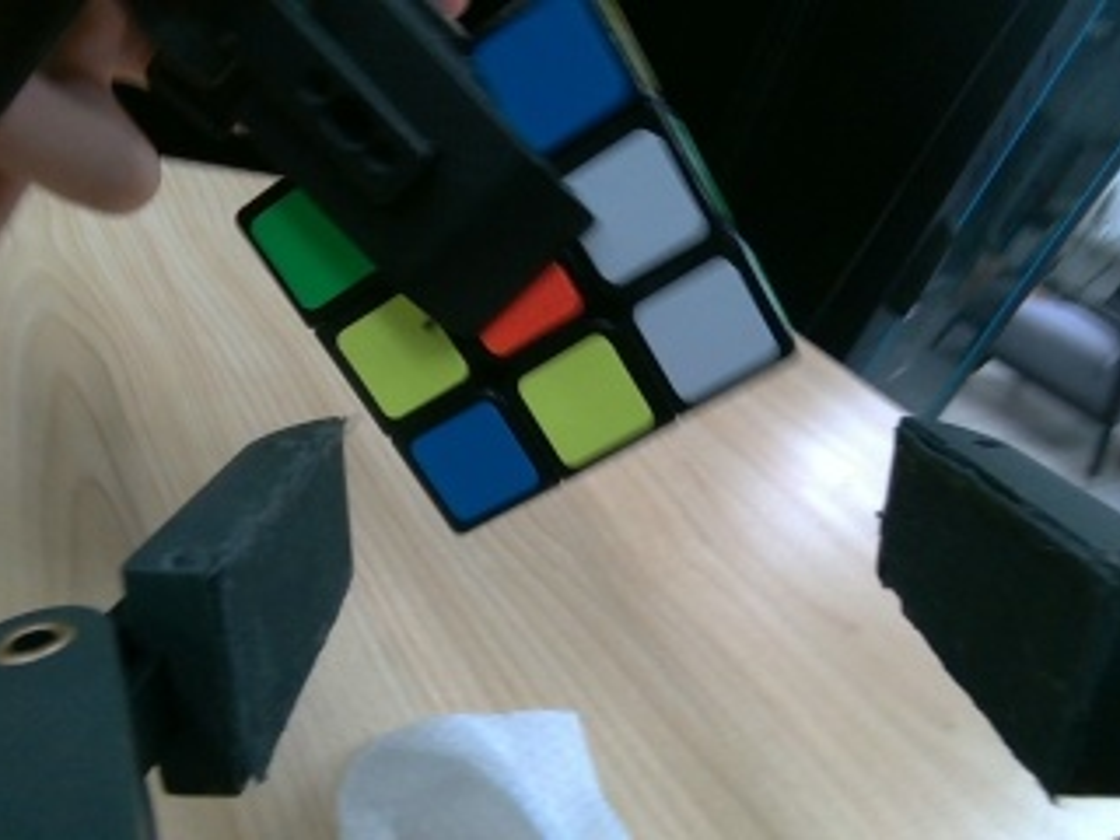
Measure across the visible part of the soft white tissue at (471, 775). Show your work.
True size: about 6.0 cm
Edge pixels: (344, 775), (596, 775)
Apparent size = 596 - 344 = 252 px
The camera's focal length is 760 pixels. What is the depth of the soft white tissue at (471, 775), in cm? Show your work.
Depth = focal length * true size / apparent size = 760 * 6.0 / 252 = 18.1 cm
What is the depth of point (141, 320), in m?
0.276
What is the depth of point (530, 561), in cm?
24.2
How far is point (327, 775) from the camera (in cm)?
16.0
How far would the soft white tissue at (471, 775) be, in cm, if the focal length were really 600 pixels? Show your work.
Depth = focal length * true size / apparent size = 600 * 6.0 / 252 = 14.3 cm
